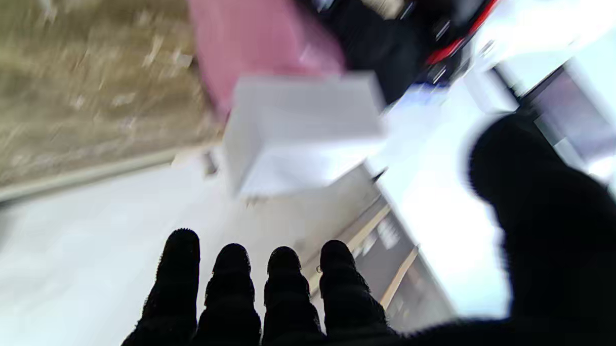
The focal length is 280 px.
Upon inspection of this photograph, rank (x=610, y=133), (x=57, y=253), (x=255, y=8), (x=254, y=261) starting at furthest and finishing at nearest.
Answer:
(x=610, y=133)
(x=254, y=261)
(x=57, y=253)
(x=255, y=8)

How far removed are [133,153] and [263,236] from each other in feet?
1.233

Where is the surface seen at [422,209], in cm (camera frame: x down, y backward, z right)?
(16.0, -123.1, 50.0)

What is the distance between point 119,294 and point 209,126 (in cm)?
34.9

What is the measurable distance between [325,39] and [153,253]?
1.887 ft

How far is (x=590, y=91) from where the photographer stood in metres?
0.925

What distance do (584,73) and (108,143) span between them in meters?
1.350

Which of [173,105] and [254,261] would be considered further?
[254,261]

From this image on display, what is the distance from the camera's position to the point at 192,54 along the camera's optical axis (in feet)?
1.070

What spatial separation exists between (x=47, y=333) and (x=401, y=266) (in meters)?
0.994

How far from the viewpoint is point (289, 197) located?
0.849 m

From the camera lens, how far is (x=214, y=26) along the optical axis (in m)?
0.121

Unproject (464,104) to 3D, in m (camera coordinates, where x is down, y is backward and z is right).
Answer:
(-0.296, -1.219, 0.675)

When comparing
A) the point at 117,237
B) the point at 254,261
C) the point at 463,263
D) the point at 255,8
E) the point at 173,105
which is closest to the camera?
the point at 255,8

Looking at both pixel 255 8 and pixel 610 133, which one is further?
pixel 610 133

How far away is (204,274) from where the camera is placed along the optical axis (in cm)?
59.5

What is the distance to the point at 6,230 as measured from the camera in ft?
1.366

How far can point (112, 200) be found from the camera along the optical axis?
0.536 metres

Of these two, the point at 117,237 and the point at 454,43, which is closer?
the point at 454,43

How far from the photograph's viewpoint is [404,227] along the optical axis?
1.193m

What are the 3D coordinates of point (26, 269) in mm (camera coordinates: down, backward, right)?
(156, -415, -452)

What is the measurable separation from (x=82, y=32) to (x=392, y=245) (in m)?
1.066

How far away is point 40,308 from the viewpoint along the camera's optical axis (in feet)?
1.345
